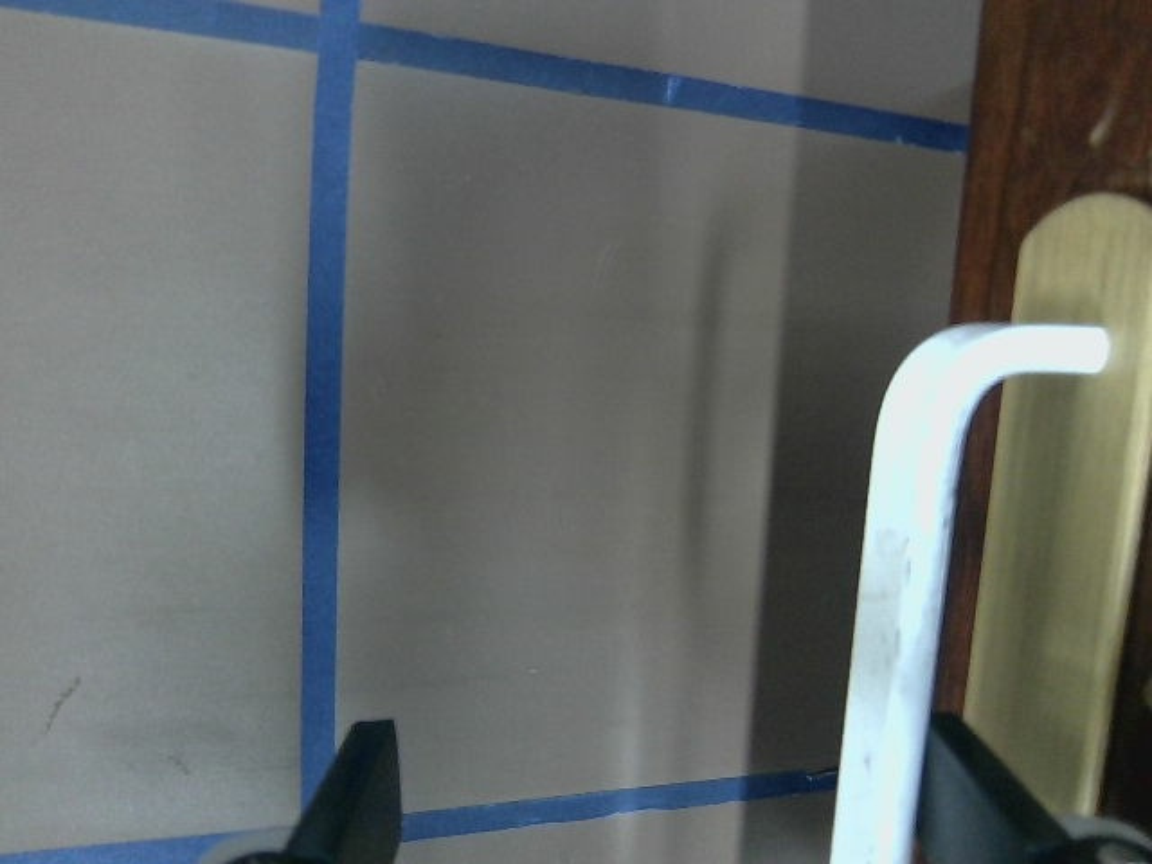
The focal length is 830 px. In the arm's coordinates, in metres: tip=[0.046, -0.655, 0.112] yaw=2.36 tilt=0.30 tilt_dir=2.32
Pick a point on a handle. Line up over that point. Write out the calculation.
Handle: at (909, 596)
Where the gripper would land: (513, 572)
Offset right in the image: about 0.031 m
Offset up in the image: about 0.035 m (measured parallel to the ground, though from here the point appears below the landing spot)
Image right, in the arm's axes = (cos(yaw), sin(yaw)) = (cos(2.36), sin(2.36)) = (-0.710, 0.704)
Image up, in the arm's axes = (-sin(yaw), cos(yaw)) = (-0.704, -0.710)
Move = offset right * image right + offset up * image up = 0.031 * (-0.710, 0.704) + 0.035 * (-0.704, -0.710) = (-0.047, -0.003) m
Goal = tip + move = (0.046, -0.655) + (-0.047, -0.003) = (-0.001, -0.658) m
Distance to move = sqrt((-0.047)^2 + (-0.003)^2) = 0.047 m
Lined up before the move (within 0.02 m)? 0.047 >= 0.02, so no
